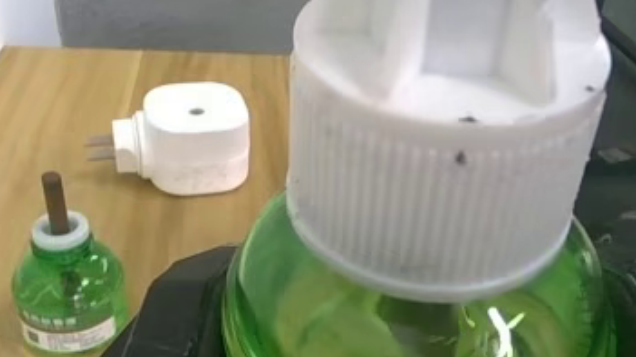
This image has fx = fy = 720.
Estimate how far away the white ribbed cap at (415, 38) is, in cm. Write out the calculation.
Real size ≈ 2.6 cm
Opposite edges: (294, 34), (605, 46)
Size in the image = sqrt((605 - 294)^2 + (46 - 34)^2) = 311 px
Depth = focal length * real size / size in the image = 720 * 2.6 / 311 = 6.0 cm
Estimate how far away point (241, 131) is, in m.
0.377
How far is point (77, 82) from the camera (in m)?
0.503
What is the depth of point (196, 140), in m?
0.367
